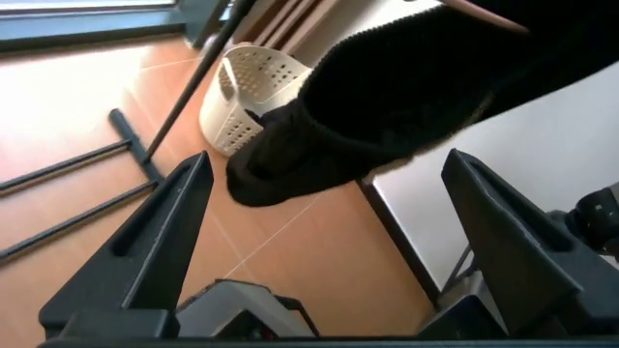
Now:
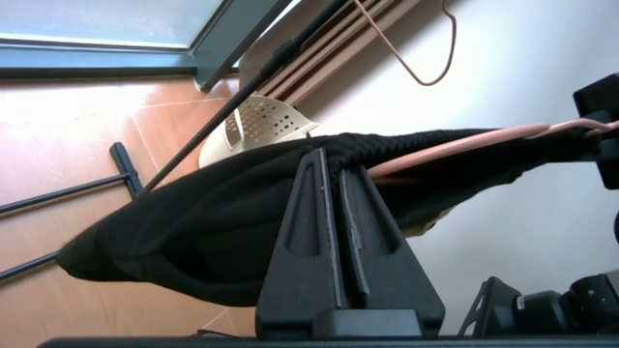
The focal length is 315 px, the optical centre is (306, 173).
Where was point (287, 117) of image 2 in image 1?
[284, 66]
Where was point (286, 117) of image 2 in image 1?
[283, 66]
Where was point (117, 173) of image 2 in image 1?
[119, 140]
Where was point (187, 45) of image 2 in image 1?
[172, 1]
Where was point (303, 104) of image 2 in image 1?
[300, 53]
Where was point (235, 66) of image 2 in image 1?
[223, 18]
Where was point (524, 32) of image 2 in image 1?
out of view
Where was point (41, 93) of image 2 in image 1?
[29, 64]
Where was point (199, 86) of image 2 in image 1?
[190, 44]
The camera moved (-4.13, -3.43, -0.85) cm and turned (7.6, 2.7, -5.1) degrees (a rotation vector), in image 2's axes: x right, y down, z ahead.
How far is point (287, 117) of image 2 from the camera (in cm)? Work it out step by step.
In image 1: (284, 66)
Lens distortion: small
Corrected for the turn = (284, 66) rotated by (-7.6, -2.7, 5.1) degrees = (278, 108)
Parallax in x = 278 - 287 = -9 px, too small to triangulate
Estimated depth ≈ 137.1 cm
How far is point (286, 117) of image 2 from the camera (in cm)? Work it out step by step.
In image 1: (283, 66)
Lens distortion: small
Corrected for the turn = (283, 66) rotated by (-7.6, -2.7, 5.1) degrees = (277, 108)
Parallax in x = 277 - 286 = -9 px, too small to triangulate
Estimated depth ≈ 137.1 cm
